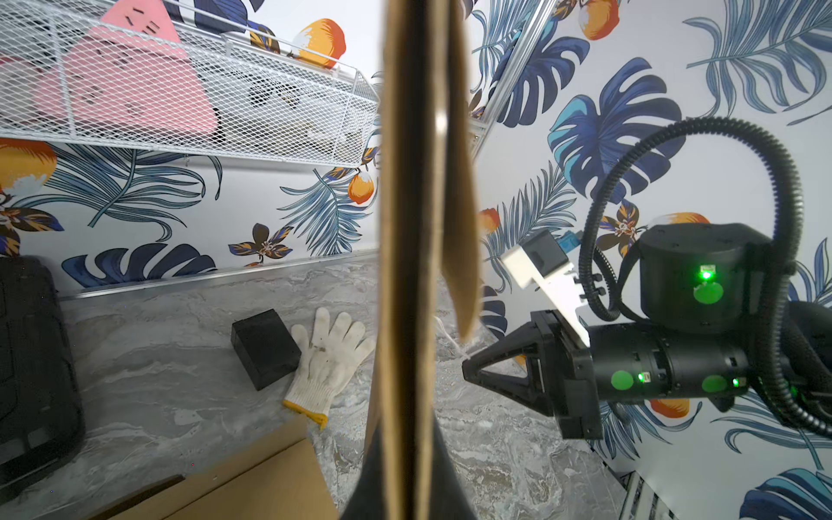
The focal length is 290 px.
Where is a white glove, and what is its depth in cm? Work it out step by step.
Pixel: (330, 360)
Edge pixels: (289, 408), (348, 314)
Size in the image = sqrt((348 - 289)^2 + (408 - 314)^2) = 111 px
Real size: about 20.0 cm
Depth = focal length * real size / size in the image = 290 * 20.0 / 111 = 52.3 cm
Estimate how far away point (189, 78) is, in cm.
28.6
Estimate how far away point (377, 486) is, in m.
0.06
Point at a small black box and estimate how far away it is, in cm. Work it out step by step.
Pixel: (267, 349)
Edge pixels: (249, 317), (282, 376)
Size in the image = sqrt((282 - 249)^2 + (376 - 317)^2) = 68 px
Real size: about 10.9 cm
Depth = focal length * real size / size in the image = 290 * 10.9 / 68 = 46.5 cm
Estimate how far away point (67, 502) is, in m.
0.30
